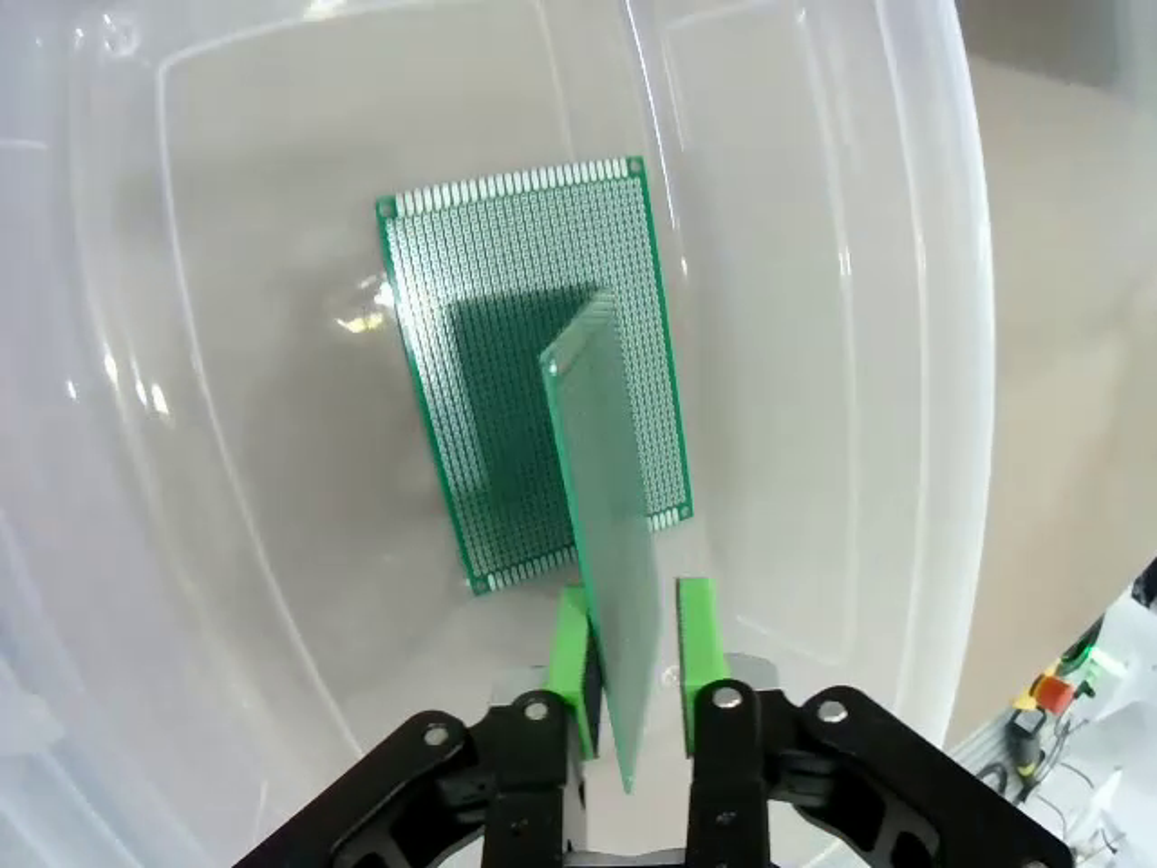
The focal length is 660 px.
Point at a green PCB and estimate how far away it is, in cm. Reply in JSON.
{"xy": [496, 257], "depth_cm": 18.1}
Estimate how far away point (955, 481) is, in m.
0.137
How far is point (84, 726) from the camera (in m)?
0.162
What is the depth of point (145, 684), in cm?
16.9
